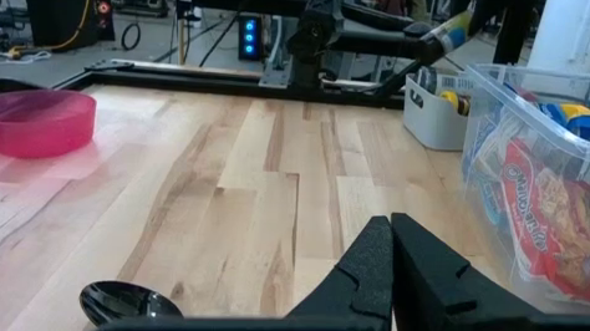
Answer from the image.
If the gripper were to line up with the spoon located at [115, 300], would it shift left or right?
Left, no doubt.
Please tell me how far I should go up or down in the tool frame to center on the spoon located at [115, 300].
It's 0.109 m down in the gripper's frame.
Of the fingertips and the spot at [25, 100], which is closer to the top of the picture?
The spot at [25, 100] is closer to the top edge than the fingertips.
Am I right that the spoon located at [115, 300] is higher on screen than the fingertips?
No.
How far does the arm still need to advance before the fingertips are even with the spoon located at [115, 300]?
0.104 m in the pointing direction.
